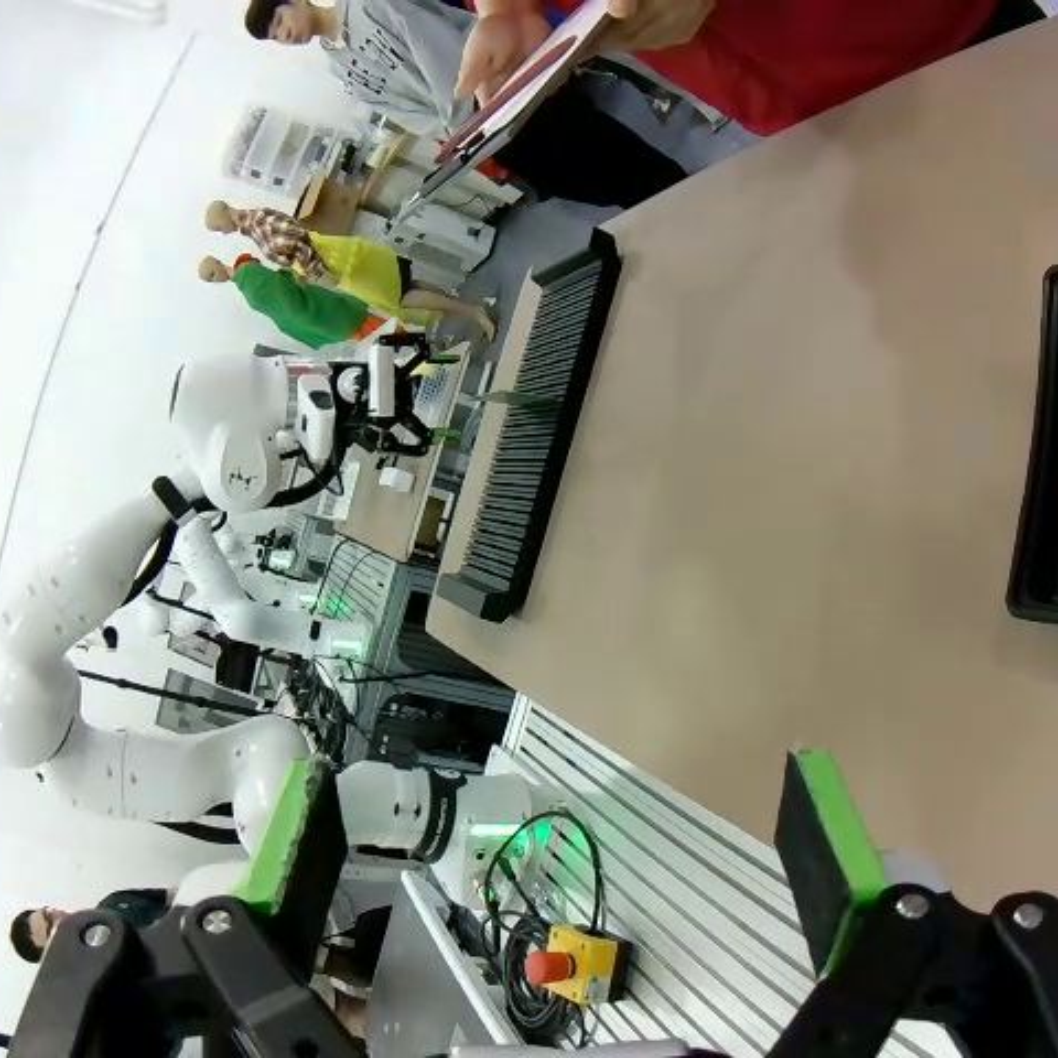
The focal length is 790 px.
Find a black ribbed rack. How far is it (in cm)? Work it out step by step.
Location: (490, 585)
Edges: (474, 614), (591, 237)
Size in pixels = √((591 − 474)² + (614 − 237)²) = 395 px
Real size ≈ 47.5 cm
Distance from the camera = focal length × real size ÷ size in pixels = 790 × 47.5 ÷ 395 = 95.0 cm
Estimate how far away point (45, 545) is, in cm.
453.7
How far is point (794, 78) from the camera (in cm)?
64.2
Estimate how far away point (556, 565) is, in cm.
85.8
